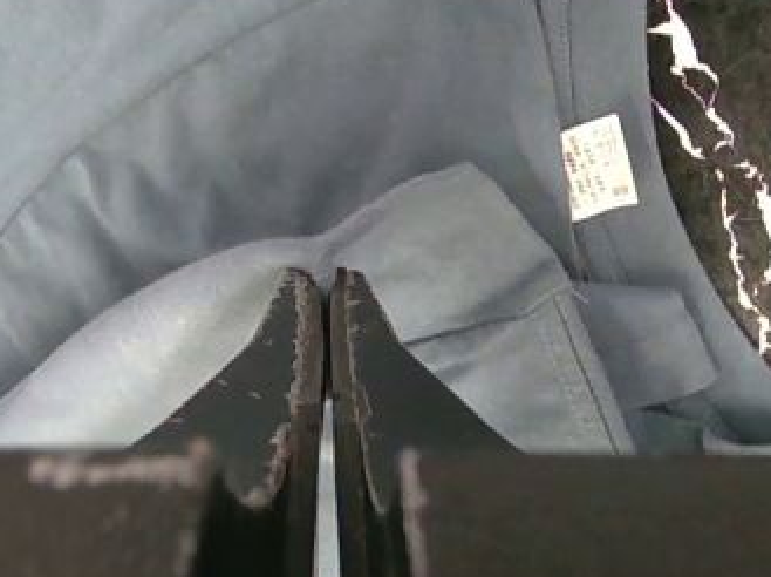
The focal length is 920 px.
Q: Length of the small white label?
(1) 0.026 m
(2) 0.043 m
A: (1) 0.026 m
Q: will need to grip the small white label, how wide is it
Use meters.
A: 0.017 m
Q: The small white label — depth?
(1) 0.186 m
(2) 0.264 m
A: (2) 0.264 m
